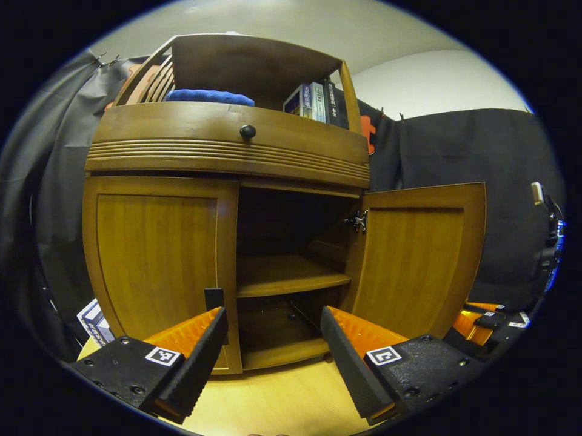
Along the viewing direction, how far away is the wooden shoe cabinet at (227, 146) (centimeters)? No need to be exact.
approximately 27 centimeters
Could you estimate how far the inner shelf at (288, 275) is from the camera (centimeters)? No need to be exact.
approximately 42 centimeters
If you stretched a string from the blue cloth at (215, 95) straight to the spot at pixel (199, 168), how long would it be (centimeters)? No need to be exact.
approximately 20 centimeters
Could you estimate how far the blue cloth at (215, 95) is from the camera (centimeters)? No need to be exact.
approximately 29 centimeters
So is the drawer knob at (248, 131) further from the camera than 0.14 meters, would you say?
yep
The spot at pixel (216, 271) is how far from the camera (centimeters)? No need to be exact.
approximately 30 centimeters
